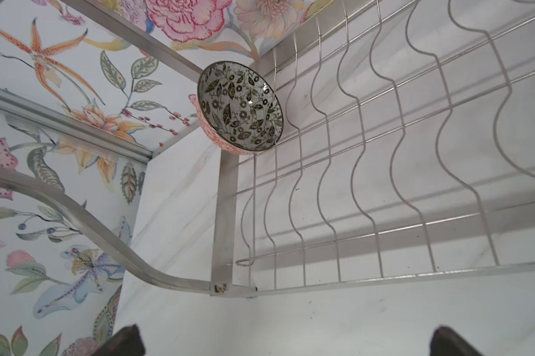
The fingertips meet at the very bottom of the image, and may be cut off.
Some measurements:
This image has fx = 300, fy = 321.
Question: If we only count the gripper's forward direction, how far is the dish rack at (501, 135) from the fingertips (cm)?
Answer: 16.1cm

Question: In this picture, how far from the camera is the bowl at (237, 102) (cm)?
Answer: 40.8cm

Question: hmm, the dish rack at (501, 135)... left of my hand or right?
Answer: right

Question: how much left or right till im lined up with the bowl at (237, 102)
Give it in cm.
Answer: left: 6.5cm

